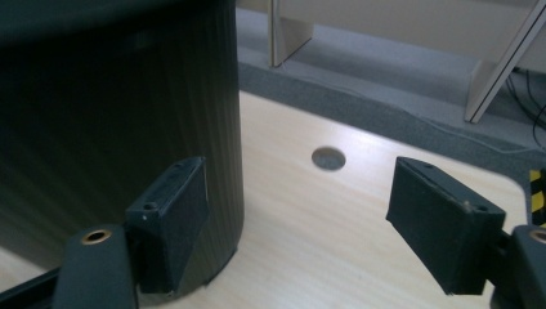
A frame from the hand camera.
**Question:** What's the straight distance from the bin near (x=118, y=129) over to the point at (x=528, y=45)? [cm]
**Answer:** approx 157.4 centimeters

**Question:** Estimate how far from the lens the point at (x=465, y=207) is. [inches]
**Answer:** The point at (x=465, y=207) sits about 2.6 inches away.

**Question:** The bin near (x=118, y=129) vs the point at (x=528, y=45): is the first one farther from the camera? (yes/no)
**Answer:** No.

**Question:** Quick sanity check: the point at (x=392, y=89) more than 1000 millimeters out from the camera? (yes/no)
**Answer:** Yes.

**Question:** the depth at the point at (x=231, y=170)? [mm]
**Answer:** 226 millimeters.

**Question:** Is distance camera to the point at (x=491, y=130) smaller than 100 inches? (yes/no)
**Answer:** Yes.

